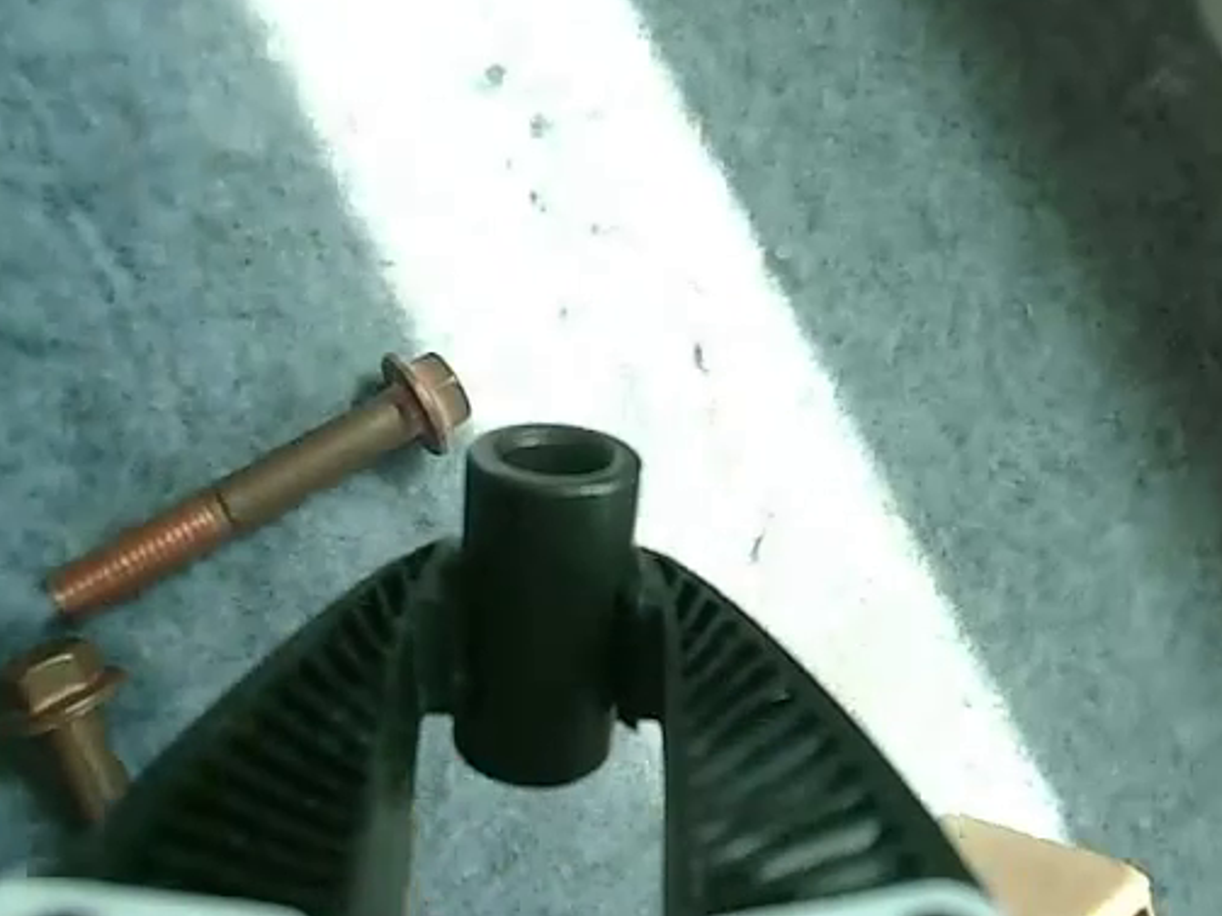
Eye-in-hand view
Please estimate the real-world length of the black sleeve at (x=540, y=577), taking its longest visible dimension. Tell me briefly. Maybe 4.0 cm.
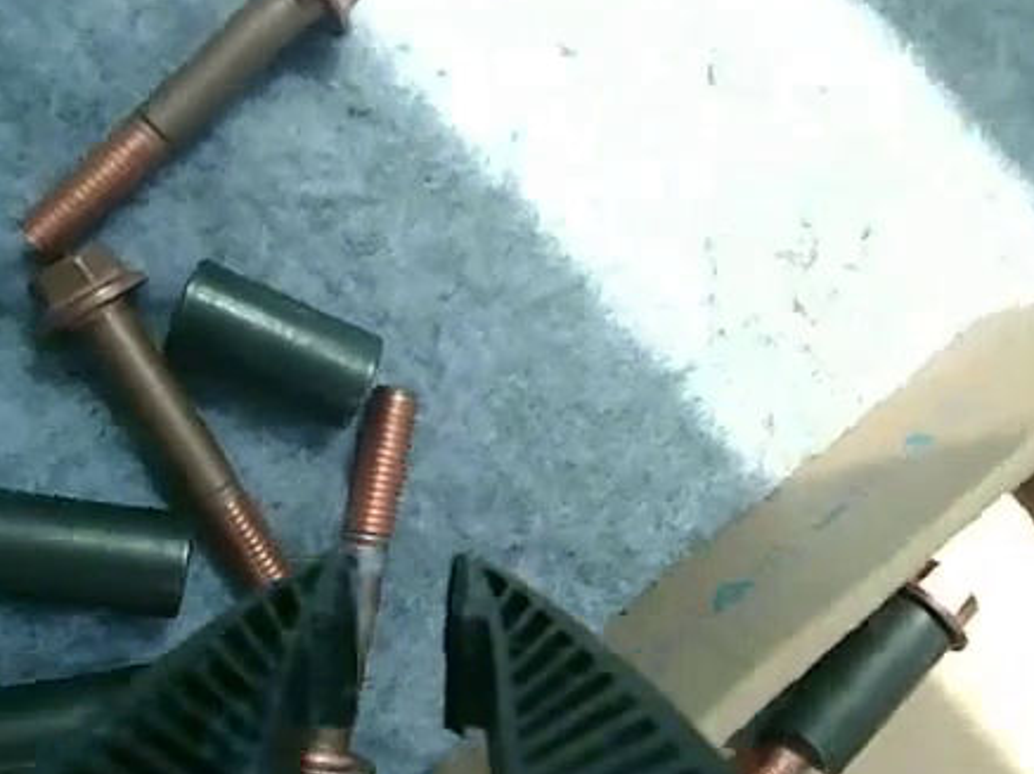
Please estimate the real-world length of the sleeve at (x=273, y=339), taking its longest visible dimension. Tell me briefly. Maybe 3.4 cm.
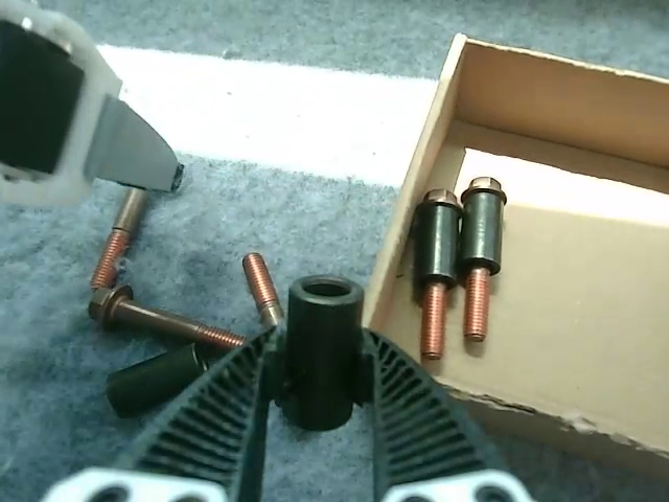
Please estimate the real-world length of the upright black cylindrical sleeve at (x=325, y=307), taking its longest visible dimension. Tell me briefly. Maybe 3.8 cm.
